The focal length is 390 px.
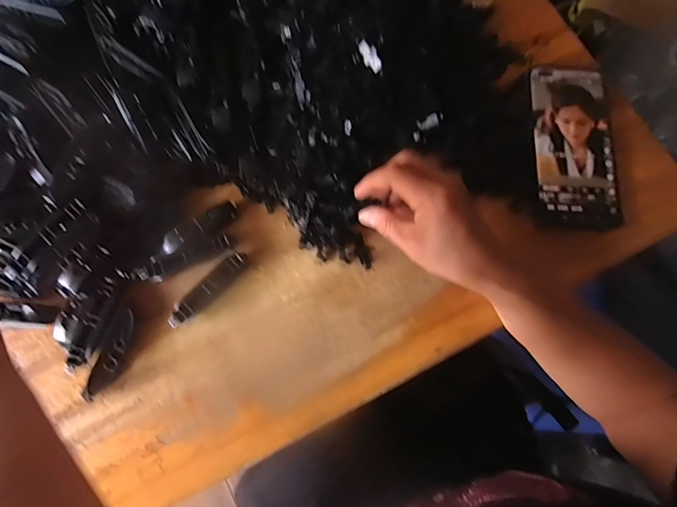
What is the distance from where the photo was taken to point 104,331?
30.2 cm

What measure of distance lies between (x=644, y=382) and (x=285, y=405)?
278mm

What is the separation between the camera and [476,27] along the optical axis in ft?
1.380

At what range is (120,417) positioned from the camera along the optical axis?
304 millimetres

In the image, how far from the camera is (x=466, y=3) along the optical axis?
0.428 meters

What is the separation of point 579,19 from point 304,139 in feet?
2.186

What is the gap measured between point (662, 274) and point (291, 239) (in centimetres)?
53.7

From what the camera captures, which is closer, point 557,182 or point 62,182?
point 62,182

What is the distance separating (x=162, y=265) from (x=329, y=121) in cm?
19.8

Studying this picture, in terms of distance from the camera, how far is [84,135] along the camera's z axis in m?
0.336

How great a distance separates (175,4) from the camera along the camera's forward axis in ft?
1.210

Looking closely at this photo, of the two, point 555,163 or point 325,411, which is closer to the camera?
point 325,411

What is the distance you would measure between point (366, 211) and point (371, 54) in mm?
140

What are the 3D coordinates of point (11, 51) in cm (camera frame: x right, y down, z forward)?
(-29.4, -18.2, 32.7)

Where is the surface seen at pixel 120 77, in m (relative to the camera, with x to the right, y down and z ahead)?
(-0.205, -0.165, 0.350)

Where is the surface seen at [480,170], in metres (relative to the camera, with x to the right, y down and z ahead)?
(0.129, -0.076, 0.374)

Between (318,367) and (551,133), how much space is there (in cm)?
30.7

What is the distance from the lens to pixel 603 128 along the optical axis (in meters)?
0.394

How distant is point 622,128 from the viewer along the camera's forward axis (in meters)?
0.402

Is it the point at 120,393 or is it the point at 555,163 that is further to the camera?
the point at 555,163

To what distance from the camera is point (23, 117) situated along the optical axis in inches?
12.77
